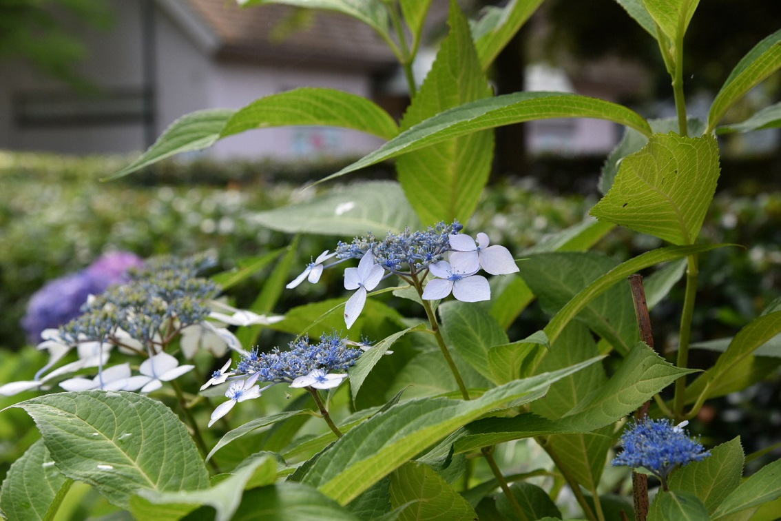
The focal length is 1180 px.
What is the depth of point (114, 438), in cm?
56.2
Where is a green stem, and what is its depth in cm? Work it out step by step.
Position in the image: (685, 335)
Endpoints: (677, 422), (693, 255)
Apparent size = √((693 − 677)² + (422 − 255)²) = 168 px
Actual size ≈ 9.4 cm
Distance = focal length × actual size ÷ apparent size = 1180 × 9.4 ÷ 168 = 66.0 cm
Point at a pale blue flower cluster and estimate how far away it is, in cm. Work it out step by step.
Position in the image: (416, 264)
Endpoints: (286, 287), (513, 258)
Apparent size = √((513 − 286)² + (287 − 258)²) = 229 px
Actual size ≈ 10.9 cm
Distance = focal length × actual size ÷ apparent size = 1180 × 10.9 ÷ 229 = 56.2 cm
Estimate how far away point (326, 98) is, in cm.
72.6
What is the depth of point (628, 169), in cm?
56.1
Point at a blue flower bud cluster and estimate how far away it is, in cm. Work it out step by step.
Position in the image: (147, 302)
Endpoints: (59, 335), (208, 279)
Apparent size = √((208 − 59)² + (335 − 279)²) = 159 px
Actual size ≈ 9.5 cm
Distance = focal length × actual size ÷ apparent size = 1180 × 9.5 ÷ 159 = 70.5 cm
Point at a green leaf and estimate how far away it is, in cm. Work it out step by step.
Position in the image: (498, 118)
Endpoints: (325, 179), (643, 118)
Apparent size = √((643 − 325)² + (179 − 118)²) = 324 px
Actual size ≈ 16.5 cm
Distance = focal length × actual size ÷ apparent size = 1180 × 16.5 ÷ 324 = 60.1 cm
